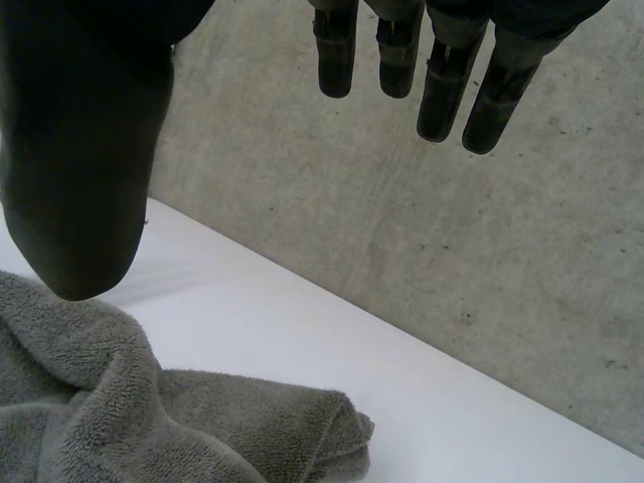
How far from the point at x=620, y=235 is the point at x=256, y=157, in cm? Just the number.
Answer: 63.6
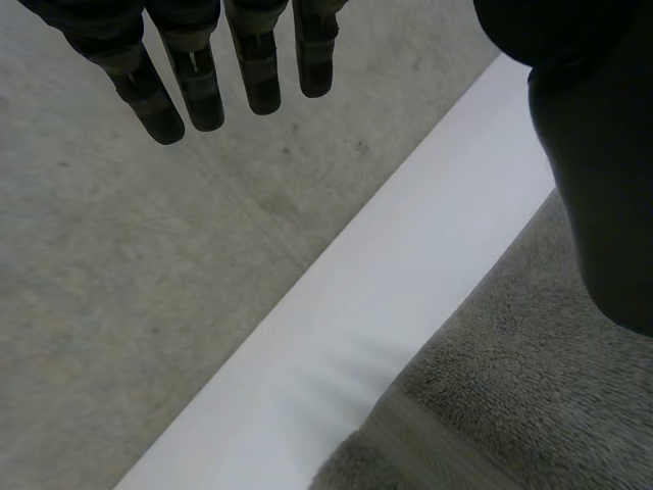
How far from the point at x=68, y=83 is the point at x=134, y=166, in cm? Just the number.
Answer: 11.8
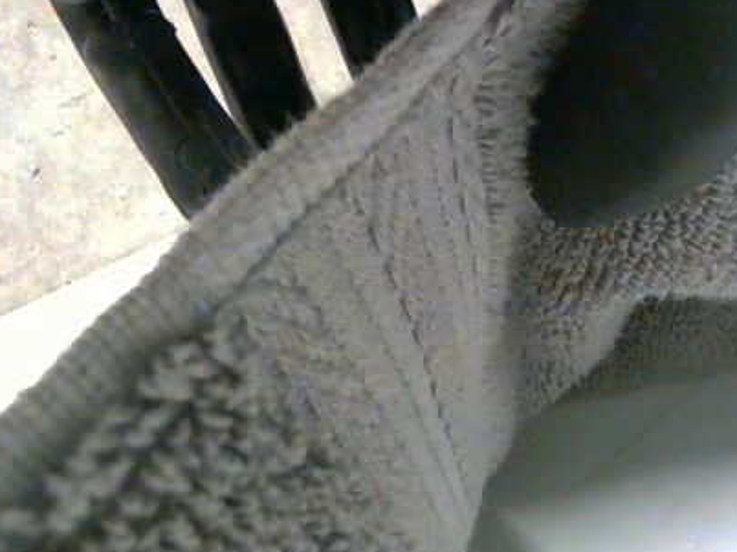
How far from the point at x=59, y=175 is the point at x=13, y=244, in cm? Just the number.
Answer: 7.0
